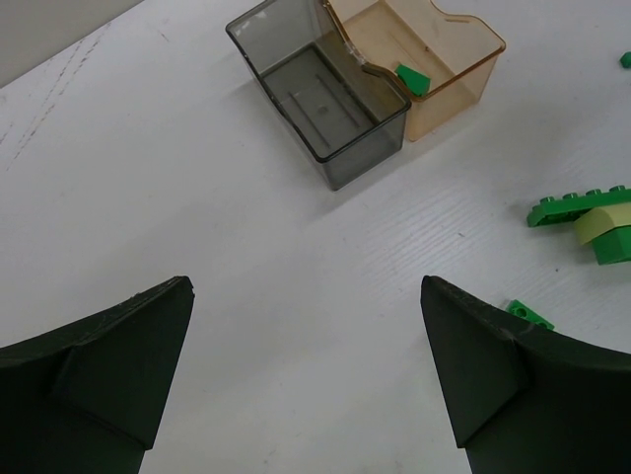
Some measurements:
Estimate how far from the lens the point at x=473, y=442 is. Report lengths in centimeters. 10.0 cm
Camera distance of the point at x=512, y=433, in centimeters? 8.0 cm
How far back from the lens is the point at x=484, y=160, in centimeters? 31.9 cm
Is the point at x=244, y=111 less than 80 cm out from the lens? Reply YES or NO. YES
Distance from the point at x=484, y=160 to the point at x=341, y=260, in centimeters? 14.5 cm
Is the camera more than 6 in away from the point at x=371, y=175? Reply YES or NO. YES
